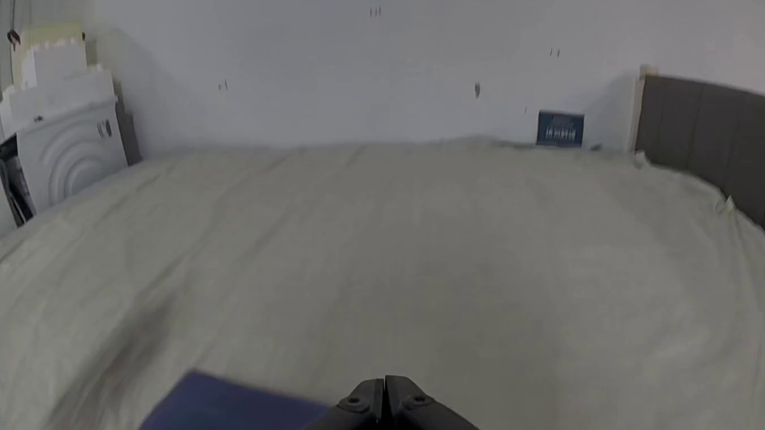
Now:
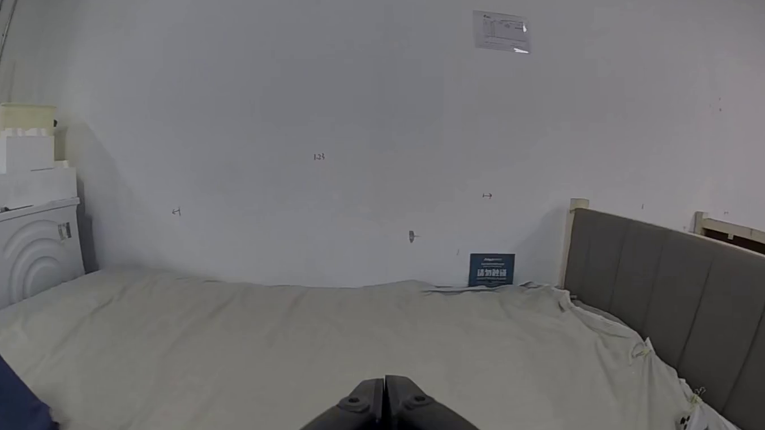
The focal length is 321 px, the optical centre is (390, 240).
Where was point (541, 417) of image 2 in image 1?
[643, 245]
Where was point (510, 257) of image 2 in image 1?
[579, 118]
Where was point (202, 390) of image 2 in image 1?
[263, 222]
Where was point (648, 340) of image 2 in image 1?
[730, 199]
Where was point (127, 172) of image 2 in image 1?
[166, 59]
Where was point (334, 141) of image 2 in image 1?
out of view
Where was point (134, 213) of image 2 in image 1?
[176, 98]
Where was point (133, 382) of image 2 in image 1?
[183, 229]
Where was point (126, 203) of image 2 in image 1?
[167, 90]
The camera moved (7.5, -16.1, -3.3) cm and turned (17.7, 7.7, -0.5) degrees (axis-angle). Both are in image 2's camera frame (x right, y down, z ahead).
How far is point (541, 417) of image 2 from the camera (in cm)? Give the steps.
Same point in image 1: (643, 245)
Lens distortion: too large to triangulate
Estimated depth ≈ 45.0 cm
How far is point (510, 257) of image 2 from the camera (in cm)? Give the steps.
Same point in image 1: (579, 118)
Lens distortion: too large to triangulate
Estimated depth ≈ 116.1 cm
